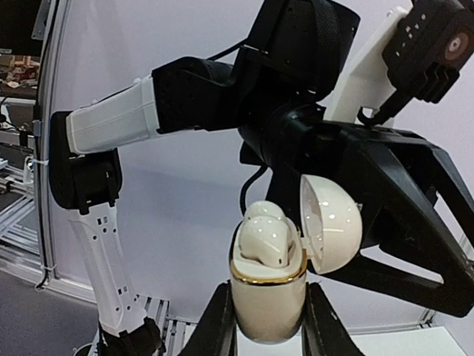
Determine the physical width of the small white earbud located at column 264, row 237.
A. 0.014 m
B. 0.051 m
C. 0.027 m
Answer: A. 0.014 m
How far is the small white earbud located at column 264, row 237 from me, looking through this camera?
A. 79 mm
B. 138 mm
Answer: A. 79 mm
